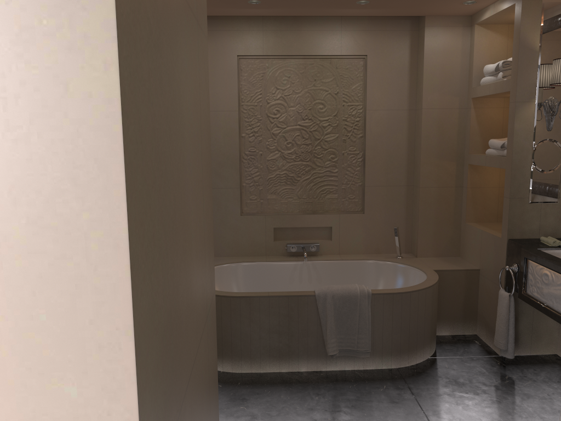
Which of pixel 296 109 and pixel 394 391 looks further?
pixel 296 109

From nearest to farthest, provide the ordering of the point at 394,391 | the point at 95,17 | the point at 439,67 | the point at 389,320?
the point at 95,17
the point at 394,391
the point at 389,320
the point at 439,67

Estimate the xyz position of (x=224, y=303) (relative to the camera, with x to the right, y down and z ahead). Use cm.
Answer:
(-37, 61, 320)

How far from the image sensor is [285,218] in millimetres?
4183

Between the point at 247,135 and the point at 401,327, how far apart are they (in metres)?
1.97

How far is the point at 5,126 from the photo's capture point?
1.41 feet

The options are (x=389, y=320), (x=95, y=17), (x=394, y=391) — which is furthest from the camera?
(x=389, y=320)

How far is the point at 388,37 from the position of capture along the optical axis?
3.99 m

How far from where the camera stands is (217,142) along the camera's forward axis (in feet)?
13.3

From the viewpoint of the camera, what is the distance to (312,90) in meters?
4.06

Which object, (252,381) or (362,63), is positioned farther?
(362,63)

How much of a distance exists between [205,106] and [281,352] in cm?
244

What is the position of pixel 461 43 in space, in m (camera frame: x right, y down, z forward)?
(1.44, -1.34, 3.88)

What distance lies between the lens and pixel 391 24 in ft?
13.1

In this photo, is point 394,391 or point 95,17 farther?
point 394,391

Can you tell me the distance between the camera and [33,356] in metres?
0.46

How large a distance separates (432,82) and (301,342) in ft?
7.55

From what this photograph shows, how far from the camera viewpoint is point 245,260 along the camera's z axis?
13.5 feet

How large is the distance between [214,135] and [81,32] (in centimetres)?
368

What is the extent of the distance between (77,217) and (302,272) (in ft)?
12.1

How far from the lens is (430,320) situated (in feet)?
11.2

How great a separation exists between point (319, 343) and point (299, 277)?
0.88 meters

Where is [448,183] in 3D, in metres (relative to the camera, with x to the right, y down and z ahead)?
(1.40, -0.23, 4.04)
